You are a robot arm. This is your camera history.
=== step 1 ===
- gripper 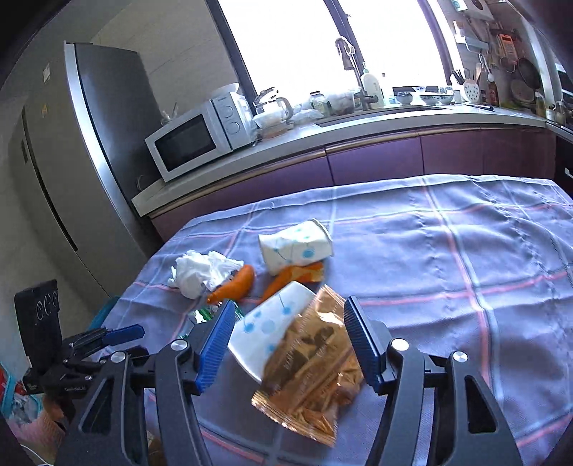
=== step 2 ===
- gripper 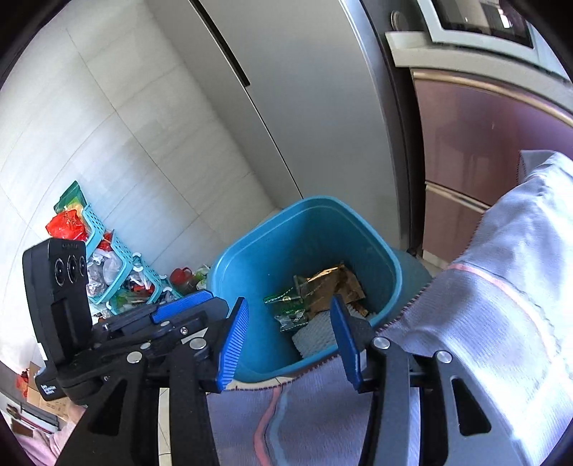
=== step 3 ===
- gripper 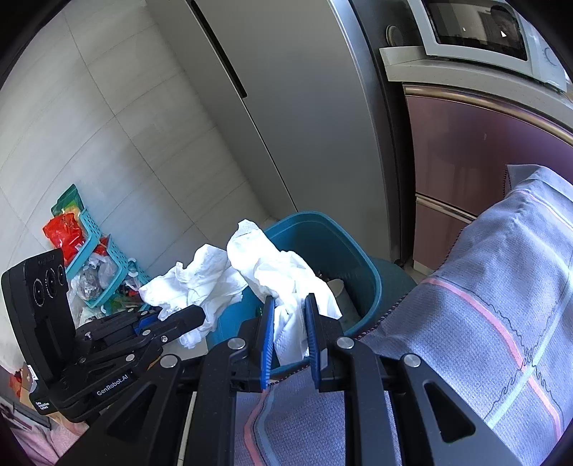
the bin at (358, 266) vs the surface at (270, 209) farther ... The surface at (270, 209).
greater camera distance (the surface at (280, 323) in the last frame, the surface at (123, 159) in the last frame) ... The surface at (123, 159) in the last frame.
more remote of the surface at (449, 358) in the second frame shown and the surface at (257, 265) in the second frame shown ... The surface at (257, 265) in the second frame shown.
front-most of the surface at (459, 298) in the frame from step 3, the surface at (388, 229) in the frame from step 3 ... The surface at (459, 298) in the frame from step 3.
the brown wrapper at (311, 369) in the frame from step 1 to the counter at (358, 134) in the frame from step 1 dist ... 66.1 cm.
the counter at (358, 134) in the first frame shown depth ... 58.9 cm.
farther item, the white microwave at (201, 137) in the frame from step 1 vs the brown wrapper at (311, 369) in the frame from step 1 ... The white microwave.
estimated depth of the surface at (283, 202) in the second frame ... 129.8 cm.
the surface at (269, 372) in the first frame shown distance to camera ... 13.1 cm.
